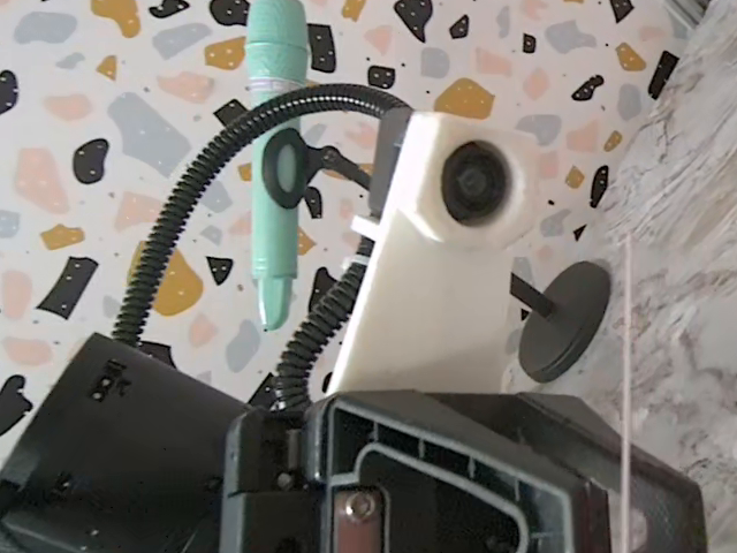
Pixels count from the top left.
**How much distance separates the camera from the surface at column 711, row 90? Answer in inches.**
~27 in.

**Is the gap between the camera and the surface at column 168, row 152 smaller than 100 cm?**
Yes.

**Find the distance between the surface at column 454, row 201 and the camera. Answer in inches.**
~8 in.

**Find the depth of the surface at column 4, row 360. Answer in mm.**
~781 mm.

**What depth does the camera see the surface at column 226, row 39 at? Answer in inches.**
~31 in.

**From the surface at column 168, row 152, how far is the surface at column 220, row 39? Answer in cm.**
~11 cm.

